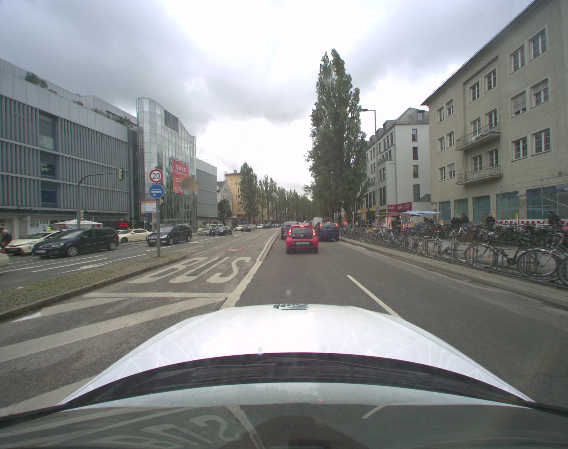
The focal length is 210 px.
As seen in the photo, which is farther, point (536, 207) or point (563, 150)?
point (536, 207)

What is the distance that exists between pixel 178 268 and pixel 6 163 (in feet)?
118

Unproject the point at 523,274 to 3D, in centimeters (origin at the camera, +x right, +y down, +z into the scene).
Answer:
(539, 116, 485)

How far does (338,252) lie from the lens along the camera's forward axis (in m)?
10.8

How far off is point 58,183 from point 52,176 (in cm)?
111

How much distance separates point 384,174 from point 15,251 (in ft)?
148

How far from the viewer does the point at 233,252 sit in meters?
10.8

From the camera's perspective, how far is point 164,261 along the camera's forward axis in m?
7.93

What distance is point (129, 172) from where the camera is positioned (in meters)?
8.62

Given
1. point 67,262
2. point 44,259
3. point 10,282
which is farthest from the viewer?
point 44,259

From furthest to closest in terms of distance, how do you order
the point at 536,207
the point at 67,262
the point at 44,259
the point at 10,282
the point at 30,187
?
the point at 30,187
the point at 536,207
the point at 44,259
the point at 67,262
the point at 10,282

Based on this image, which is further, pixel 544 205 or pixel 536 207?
pixel 536 207

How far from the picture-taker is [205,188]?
6376 cm

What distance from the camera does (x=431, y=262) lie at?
7.21m

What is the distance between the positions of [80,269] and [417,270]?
12089 millimetres

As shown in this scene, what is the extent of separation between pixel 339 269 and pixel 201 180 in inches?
2481

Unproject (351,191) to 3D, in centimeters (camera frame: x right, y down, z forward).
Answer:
(984, -476, 3276)

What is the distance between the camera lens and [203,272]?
262 inches

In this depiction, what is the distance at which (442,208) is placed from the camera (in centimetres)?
2851

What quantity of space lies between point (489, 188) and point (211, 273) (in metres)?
27.7

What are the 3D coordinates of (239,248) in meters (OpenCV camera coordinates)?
(-2.92, 1.50, 12.80)

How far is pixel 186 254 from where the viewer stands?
34.8 feet

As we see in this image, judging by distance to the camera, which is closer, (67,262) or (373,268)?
(373,268)
